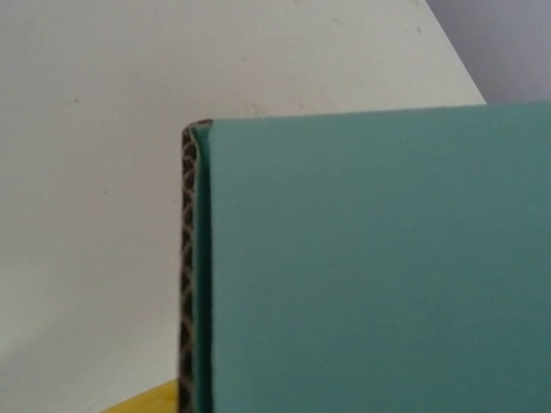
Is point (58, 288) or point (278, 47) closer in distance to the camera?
point (58, 288)

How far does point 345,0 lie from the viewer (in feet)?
1.538

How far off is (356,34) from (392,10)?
0.305 feet

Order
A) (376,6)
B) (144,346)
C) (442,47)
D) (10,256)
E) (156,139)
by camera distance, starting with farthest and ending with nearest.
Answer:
(442,47) > (376,6) > (156,139) > (144,346) > (10,256)

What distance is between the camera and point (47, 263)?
20.8cm

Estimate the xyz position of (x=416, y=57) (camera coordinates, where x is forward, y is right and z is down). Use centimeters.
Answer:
(51.7, 14.3, -15.2)

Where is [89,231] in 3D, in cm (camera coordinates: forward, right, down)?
(22.7, -8.9, 1.2)

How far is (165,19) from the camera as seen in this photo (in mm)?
311

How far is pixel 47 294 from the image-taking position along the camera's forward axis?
0.667ft

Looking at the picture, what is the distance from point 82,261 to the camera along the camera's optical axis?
8.60 inches

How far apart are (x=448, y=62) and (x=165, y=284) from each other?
45.1 cm

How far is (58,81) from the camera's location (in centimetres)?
24.5

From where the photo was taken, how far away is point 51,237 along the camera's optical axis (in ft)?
0.700

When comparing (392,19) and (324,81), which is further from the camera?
(392,19)

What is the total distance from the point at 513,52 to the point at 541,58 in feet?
0.099

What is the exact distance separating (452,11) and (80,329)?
579 mm

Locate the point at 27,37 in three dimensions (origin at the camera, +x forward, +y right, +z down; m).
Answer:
(0.242, -0.129, -0.088)

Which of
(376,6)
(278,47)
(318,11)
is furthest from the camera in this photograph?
(376,6)

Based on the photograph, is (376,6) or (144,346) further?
(376,6)

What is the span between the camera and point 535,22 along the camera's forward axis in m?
0.566

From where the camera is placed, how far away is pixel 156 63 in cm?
29.3

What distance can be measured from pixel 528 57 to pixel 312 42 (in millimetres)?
309

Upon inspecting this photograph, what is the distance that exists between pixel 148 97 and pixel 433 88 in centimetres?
33.6
